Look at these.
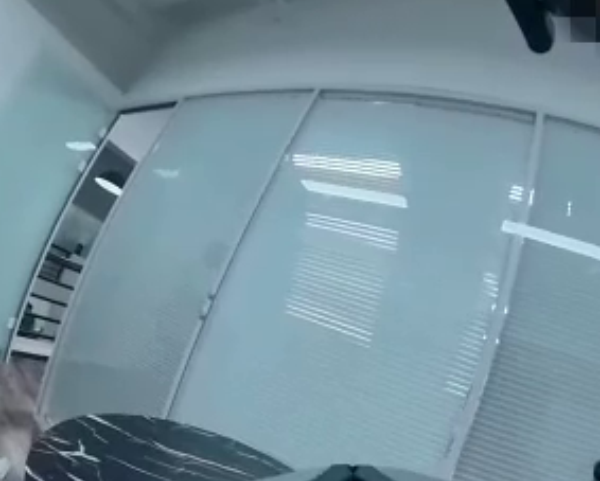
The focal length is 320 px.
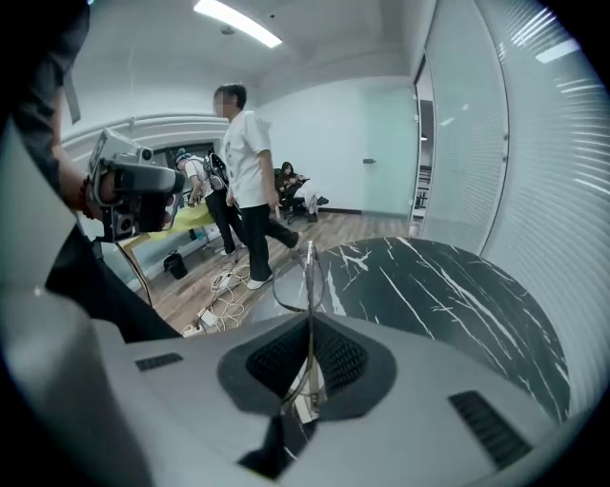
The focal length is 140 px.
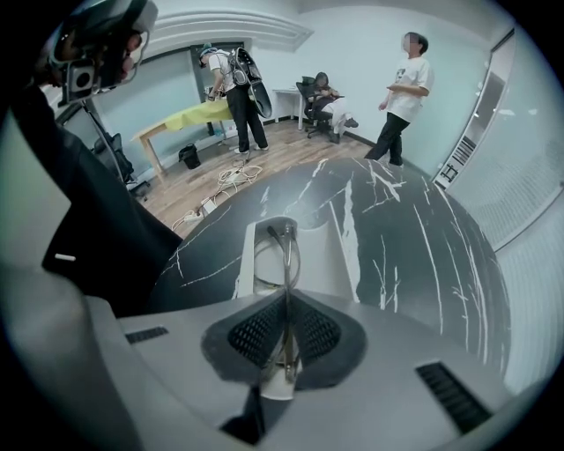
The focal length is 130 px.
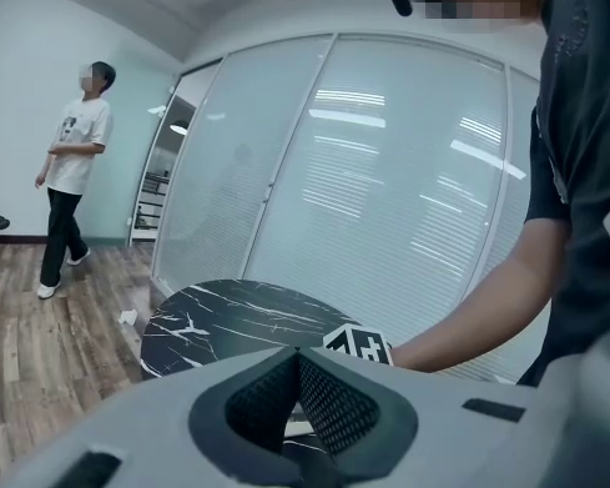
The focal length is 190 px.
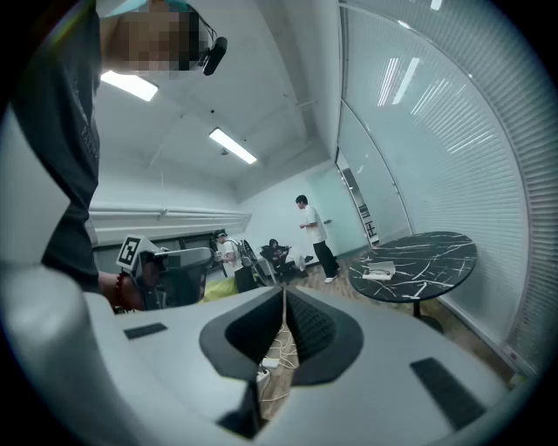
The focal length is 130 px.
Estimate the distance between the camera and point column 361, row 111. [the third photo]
Approximately 5.4 ft

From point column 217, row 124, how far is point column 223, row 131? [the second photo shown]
Approximately 0.7 ft

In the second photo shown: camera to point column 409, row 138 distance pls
Approximately 5.5 ft

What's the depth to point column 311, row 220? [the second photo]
Approximately 8.5 ft

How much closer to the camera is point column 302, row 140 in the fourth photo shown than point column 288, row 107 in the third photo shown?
4.8 ft

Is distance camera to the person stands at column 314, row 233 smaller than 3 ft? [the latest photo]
No

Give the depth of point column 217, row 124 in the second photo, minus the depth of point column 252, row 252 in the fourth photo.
2.7 ft

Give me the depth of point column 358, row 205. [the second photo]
Approximately 8.5 ft

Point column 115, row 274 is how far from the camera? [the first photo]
Approximately 5.7 ft

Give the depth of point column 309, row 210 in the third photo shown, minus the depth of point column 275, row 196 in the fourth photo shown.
-2.7 ft

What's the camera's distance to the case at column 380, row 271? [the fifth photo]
Approximately 1.9 ft

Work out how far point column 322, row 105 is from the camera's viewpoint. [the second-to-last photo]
Approximately 3.1 ft

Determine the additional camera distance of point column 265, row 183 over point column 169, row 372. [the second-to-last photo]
Approximately 2.6 ft

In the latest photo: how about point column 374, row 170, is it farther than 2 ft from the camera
Yes

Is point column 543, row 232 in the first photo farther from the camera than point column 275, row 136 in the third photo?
No

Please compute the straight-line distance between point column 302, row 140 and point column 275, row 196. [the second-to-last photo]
Approximately 1.1 ft

